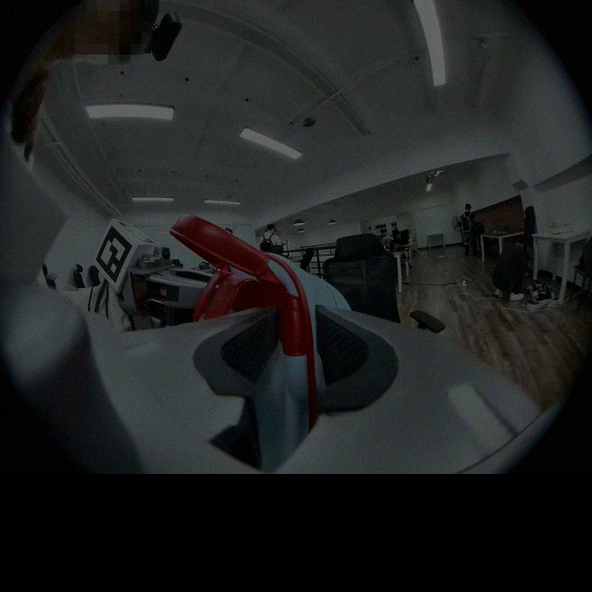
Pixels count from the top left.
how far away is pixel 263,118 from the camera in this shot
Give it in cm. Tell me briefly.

The z-distance from the camera to pixel 263,118 is 225 cm.

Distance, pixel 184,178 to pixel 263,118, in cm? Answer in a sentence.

Taking depth into account, pixel 184,178 and pixel 263,118 are 321 cm apart.

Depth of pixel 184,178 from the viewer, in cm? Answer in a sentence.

The distance from the camera to pixel 184,178 comes out to 356 cm.

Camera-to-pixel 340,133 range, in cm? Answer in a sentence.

The distance from the camera to pixel 340,133 comes out to 278 cm.

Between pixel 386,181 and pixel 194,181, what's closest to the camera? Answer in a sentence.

In the depth comparison of pixel 386,181 and pixel 194,181, the closer one is pixel 386,181.

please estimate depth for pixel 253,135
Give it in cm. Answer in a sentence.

From the look of it, pixel 253,135 is 179 cm from the camera.

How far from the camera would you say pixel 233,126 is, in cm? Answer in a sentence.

From where the picture was taken, pixel 233,126 is about 233 cm away.

